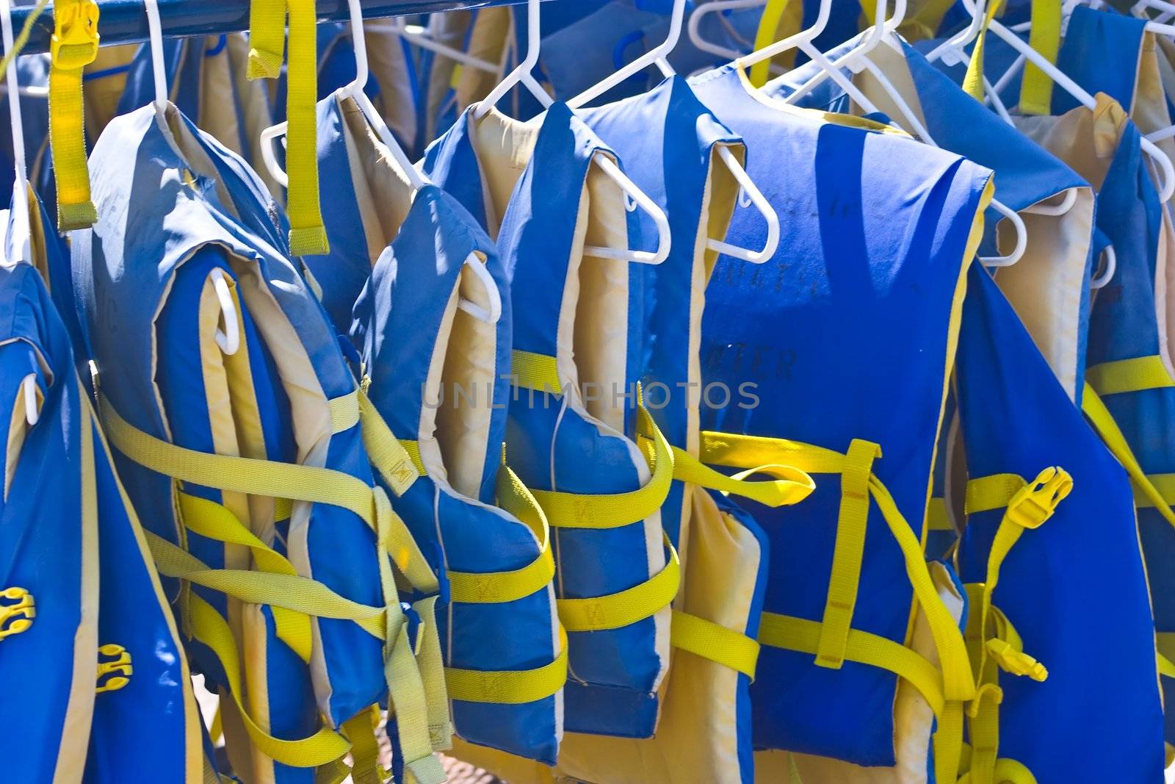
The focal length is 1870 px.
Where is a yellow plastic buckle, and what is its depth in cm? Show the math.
Location: (1039, 497)
Edges: (1013, 522), (1067, 472)
Span in the image = sqrt((1067 - 1013)**2 + (522 - 472)**2) = 74 px
Real span ~ 6.4 cm
Depth = focal length * real span / span in the image = 1870 * 6.4 / 74 = 161.7 cm
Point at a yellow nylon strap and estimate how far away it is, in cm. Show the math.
Location: (273, 486)
Edges: (103, 422), (435, 575)
Span in the image = sqrt((435 - 103)**2 + (575 - 422)**2) = 366 px
Real span ~ 26.0 cm
Depth = focal length * real span / span in the image = 1870 * 26.0 / 366 = 132.8 cm
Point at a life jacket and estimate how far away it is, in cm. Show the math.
Location: (448, 430)
Edges: (349, 101), (537, 754)
Span in the image = sqrt((537 - 349)**2 + (754 - 101)**2) = 680 px
Real span ~ 53.0 cm
Depth = focal length * real span / span in the image = 1870 * 53.0 / 680 = 145.8 cm
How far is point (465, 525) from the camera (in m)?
1.443
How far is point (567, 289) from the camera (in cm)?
148.8
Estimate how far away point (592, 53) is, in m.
2.130
